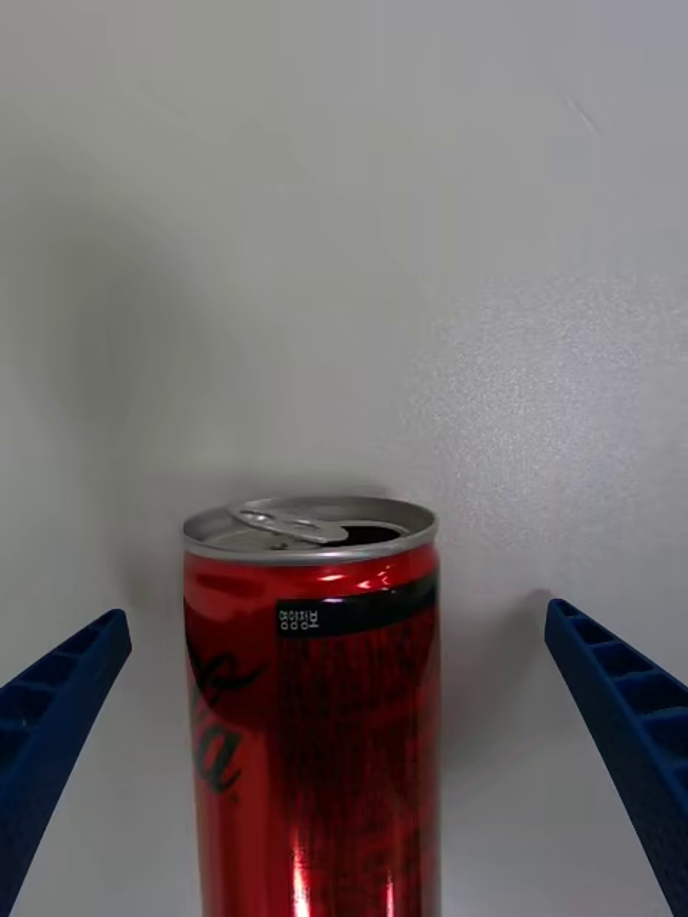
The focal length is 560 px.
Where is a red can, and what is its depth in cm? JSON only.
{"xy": [308, 701], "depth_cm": 9.5}
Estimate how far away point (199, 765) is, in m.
0.107
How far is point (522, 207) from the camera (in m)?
0.131
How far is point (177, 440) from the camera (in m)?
0.142
